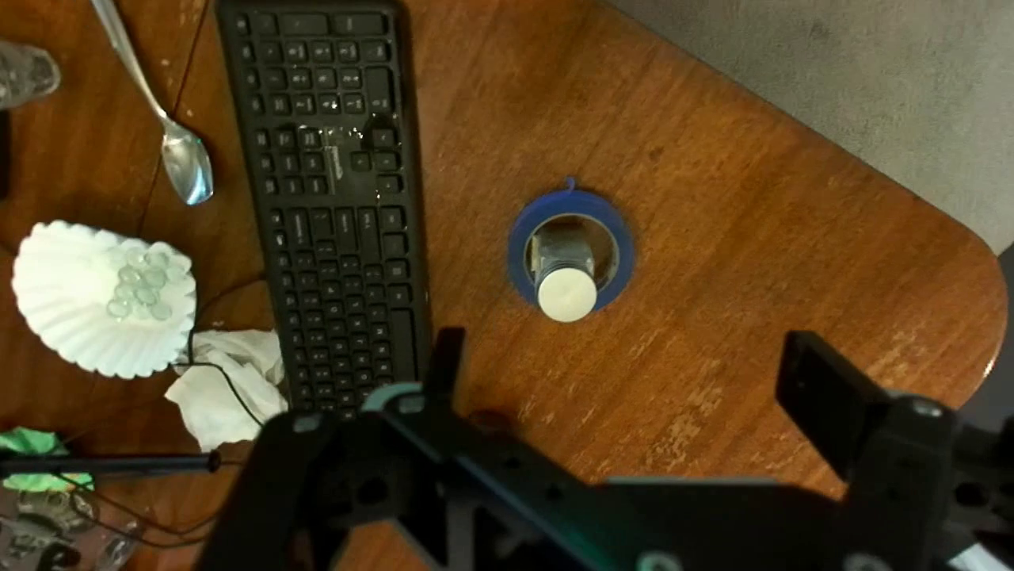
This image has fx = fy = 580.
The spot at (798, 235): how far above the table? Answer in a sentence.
It's 0.0 in up.
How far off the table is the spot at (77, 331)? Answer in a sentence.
It's 1.4 in up.
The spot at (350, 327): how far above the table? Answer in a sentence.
Its height is 0.8 in.
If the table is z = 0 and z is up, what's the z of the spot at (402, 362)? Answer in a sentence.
It's 0.7 in up.
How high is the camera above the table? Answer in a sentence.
It's 18.9 in up.
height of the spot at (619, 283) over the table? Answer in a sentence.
It's 0.7 in up.
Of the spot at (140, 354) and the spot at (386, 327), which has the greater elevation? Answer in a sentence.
It's the spot at (140, 354).
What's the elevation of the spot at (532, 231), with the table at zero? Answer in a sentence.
It's 0.8 in up.
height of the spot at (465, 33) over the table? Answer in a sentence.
Its height is 0.0 in.
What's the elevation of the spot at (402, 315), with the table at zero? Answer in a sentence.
It's 0.6 in up.
